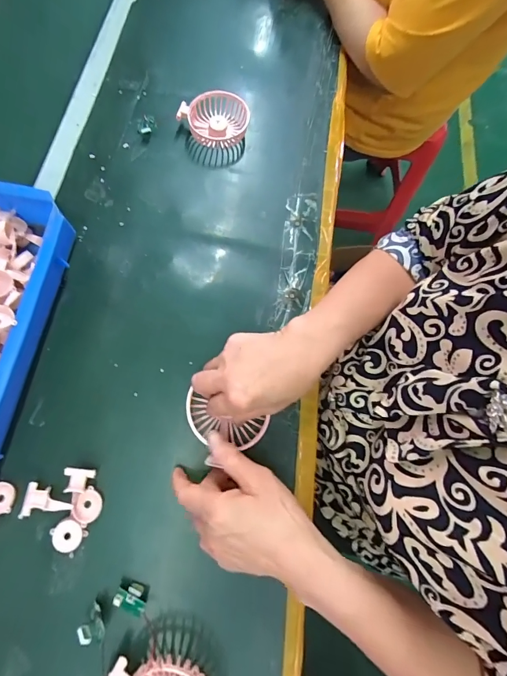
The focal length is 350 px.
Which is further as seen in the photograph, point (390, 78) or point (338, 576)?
point (390, 78)

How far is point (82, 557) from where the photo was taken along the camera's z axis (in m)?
0.385

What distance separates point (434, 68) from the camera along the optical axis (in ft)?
1.702

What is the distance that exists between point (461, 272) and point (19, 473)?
476 mm

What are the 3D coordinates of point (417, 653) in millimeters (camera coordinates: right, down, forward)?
(113, 223, 324)

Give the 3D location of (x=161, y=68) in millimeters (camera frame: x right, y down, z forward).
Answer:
(-244, -714, 776)

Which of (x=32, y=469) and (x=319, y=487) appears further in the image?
(x=319, y=487)

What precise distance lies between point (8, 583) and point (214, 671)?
8.52 inches

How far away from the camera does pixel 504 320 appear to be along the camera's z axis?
0.258 m

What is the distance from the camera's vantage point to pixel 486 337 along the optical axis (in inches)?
10.69

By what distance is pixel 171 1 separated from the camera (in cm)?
62.7

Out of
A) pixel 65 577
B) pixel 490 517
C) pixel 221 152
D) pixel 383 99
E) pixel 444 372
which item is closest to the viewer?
pixel 490 517

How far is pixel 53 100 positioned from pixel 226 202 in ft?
5.801

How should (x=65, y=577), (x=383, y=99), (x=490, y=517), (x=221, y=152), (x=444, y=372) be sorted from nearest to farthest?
(x=490, y=517), (x=444, y=372), (x=65, y=577), (x=221, y=152), (x=383, y=99)

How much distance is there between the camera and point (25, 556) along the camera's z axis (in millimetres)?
370

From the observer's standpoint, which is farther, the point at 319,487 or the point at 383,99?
the point at 383,99

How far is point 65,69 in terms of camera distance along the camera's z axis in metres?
1.371

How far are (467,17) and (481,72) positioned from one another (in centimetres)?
20.5

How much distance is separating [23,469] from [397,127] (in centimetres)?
82.7

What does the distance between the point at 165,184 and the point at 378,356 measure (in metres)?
0.358

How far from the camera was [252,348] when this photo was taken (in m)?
0.353

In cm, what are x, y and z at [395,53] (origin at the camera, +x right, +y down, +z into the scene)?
(20.2, -42.0, 47.2)

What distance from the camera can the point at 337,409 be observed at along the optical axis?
1.356 feet
